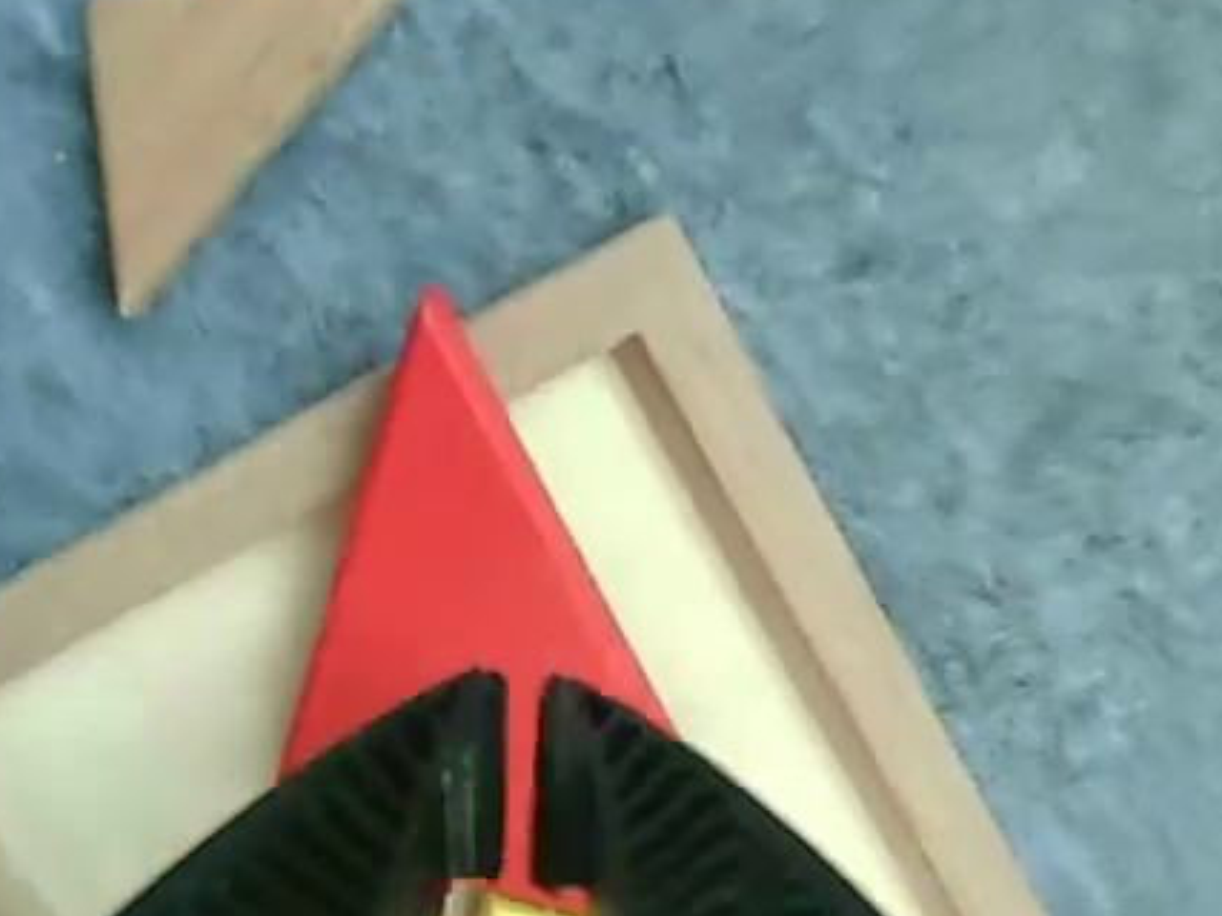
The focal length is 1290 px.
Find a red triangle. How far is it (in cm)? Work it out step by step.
Pixel: (456, 556)
Endpoints: (341, 555), (624, 637)
Apparent size = sqrt((624 - 341)^2 + (637 - 555)^2) = 295 px
True size ≈ 3.3 cm
Distance from the camera = focal length * true size / apparent size = 1290 * 3.3 / 295 = 14.4 cm
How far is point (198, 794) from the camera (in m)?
0.161
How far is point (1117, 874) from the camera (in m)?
0.172
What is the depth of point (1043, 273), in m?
0.154
